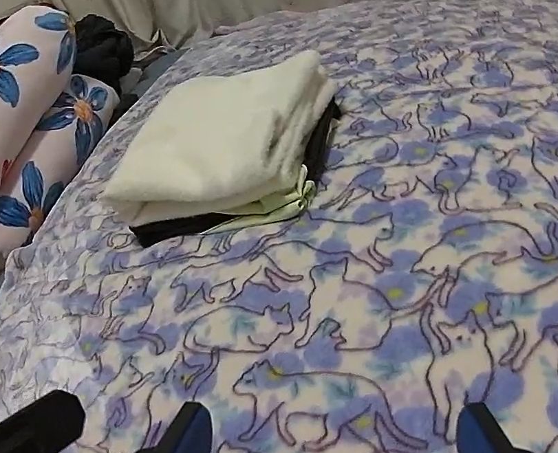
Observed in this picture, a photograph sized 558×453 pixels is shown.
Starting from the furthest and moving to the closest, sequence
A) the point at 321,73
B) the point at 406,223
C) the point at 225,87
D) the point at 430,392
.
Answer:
1. the point at 225,87
2. the point at 321,73
3. the point at 406,223
4. the point at 430,392

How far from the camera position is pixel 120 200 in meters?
0.537

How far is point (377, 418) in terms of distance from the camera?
0.270m

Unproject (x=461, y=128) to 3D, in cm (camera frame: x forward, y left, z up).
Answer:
(49.1, -22.5, 13.1)

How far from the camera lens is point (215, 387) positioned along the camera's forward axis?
0.344 meters

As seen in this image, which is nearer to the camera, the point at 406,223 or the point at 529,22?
the point at 406,223

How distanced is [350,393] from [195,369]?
0.497 feet

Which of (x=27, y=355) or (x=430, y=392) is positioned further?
(x=27, y=355)

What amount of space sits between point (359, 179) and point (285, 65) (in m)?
0.227

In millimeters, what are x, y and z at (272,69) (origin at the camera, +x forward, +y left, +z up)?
(629, 16, 247)

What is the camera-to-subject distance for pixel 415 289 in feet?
1.140

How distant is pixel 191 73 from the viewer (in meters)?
1.104

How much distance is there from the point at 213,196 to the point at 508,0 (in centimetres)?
87.0

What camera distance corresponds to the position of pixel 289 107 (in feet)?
1.675

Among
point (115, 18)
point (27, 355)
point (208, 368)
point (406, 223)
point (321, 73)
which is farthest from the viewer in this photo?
point (115, 18)

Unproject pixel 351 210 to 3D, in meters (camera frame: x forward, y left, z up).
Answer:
(0.459, -0.079, 0.019)

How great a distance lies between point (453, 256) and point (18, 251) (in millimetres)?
766

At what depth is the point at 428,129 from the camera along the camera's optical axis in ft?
1.691

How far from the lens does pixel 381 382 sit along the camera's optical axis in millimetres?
292

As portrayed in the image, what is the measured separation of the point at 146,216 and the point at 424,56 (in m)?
0.533

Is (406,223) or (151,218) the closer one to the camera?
(406,223)

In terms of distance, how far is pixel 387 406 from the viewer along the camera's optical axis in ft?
0.901

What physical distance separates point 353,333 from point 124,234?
42.6 centimetres
